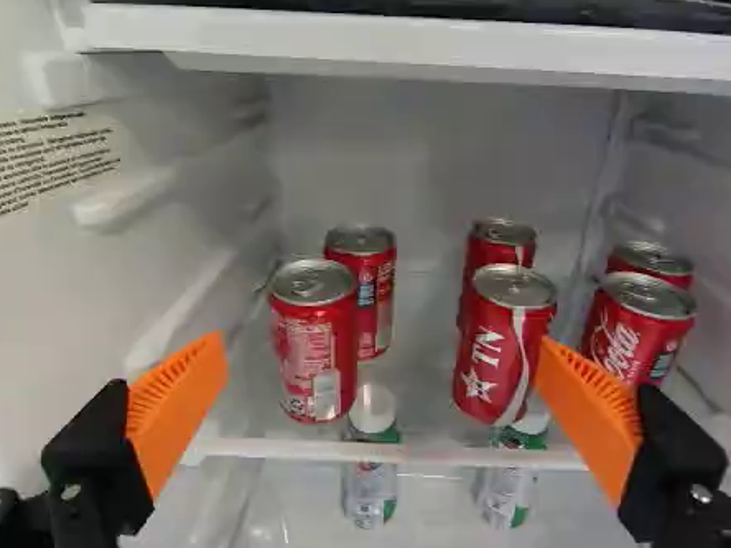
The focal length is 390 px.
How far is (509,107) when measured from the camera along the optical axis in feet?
1.29

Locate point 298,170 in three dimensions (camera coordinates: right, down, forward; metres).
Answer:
(-0.074, -0.116, 0.439)

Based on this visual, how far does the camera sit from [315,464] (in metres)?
0.43

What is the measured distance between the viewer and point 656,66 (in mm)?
147

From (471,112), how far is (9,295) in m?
0.39

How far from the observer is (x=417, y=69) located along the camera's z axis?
0.17m

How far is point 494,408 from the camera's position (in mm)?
268

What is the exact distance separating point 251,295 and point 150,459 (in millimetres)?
260

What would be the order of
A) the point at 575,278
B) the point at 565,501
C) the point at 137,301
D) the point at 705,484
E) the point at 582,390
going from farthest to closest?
the point at 575,278
the point at 565,501
the point at 137,301
the point at 582,390
the point at 705,484

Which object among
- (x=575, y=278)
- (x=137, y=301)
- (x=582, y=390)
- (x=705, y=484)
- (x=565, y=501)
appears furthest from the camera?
(x=575, y=278)

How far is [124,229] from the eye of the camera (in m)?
0.21

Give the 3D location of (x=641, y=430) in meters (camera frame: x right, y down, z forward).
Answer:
(0.083, 0.047, 0.116)

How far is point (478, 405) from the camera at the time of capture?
273 millimetres

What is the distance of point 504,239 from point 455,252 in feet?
0.52

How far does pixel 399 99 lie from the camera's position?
398 mm

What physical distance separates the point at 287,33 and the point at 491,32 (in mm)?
79

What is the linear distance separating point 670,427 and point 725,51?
14.6cm

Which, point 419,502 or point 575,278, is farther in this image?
point 575,278

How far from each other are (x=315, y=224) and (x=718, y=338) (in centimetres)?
39.0

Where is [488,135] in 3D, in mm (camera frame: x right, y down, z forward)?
(131, -147, 407)

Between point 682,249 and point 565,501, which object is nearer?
point 682,249

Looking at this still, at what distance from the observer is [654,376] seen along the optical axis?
0.24 metres

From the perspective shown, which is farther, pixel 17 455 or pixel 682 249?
pixel 682 249
